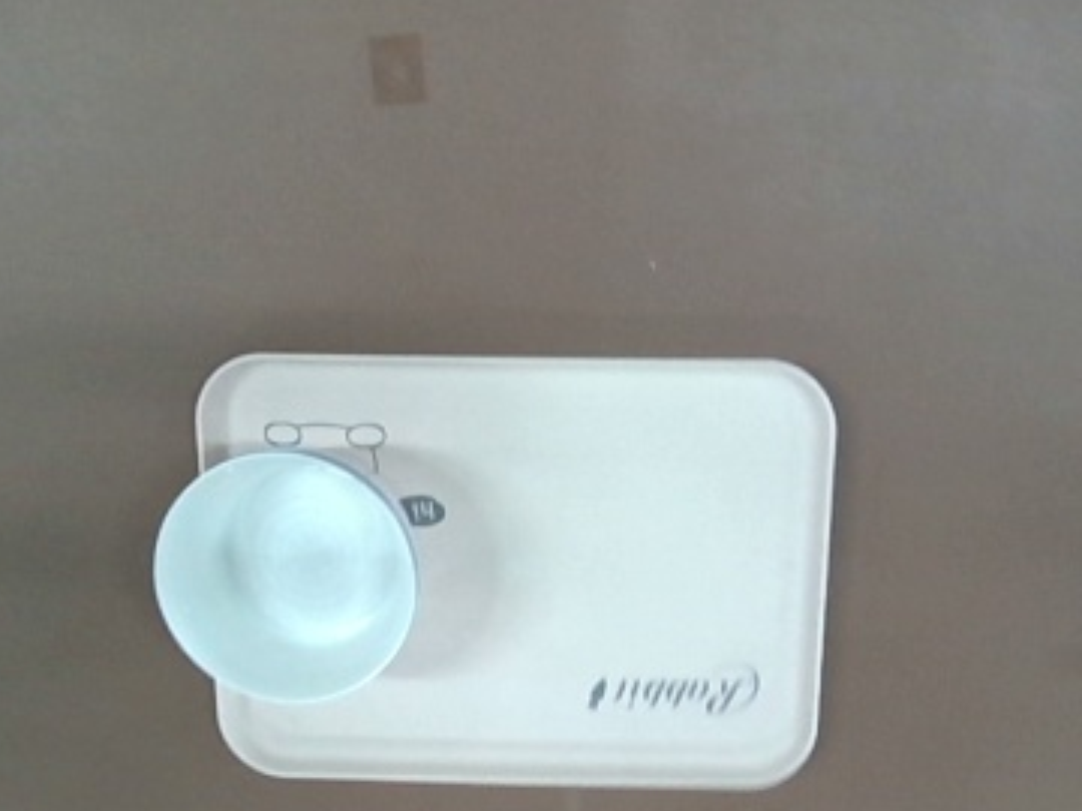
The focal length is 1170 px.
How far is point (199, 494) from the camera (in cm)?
52.6
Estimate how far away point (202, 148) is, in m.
0.536
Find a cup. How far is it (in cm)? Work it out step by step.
Pixel: (287, 557)
Edge pixels: (154, 575), (416, 575)
Size in pixels = 416 − 154 = 262 px
Real size ≈ 11.8 cm
Distance = focal length × real size ÷ size in pixels = 1170 × 11.8 ÷ 262 = 52.7 cm
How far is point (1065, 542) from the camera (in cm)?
57.2
